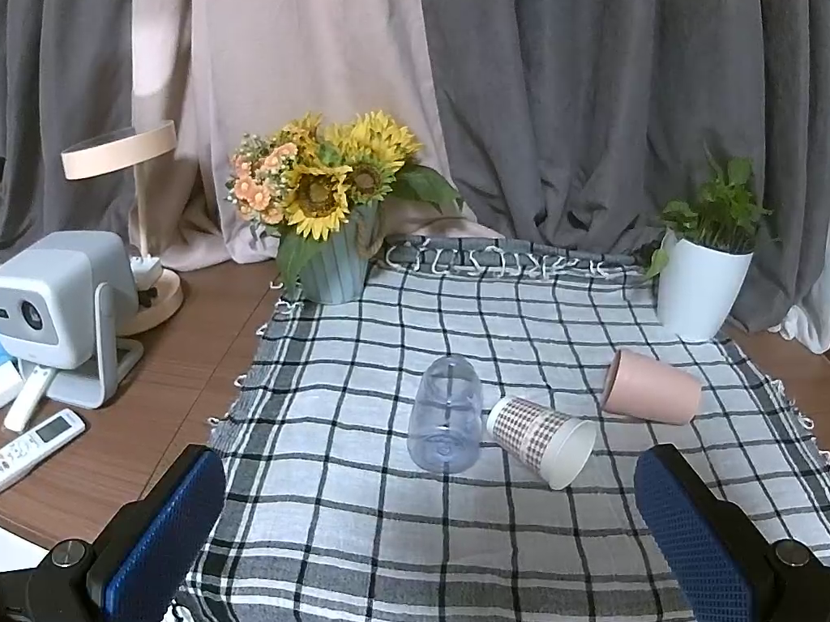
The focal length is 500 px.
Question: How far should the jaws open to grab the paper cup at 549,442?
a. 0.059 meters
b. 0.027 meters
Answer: a

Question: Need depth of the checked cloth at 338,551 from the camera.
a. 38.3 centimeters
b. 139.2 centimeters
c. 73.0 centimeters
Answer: a

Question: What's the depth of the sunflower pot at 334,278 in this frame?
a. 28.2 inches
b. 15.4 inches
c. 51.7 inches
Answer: a

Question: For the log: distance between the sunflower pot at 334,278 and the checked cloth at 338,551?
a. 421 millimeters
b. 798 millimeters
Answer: a

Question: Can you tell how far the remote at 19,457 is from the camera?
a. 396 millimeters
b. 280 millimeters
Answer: a

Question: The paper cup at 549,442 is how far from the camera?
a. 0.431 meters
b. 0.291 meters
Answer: a

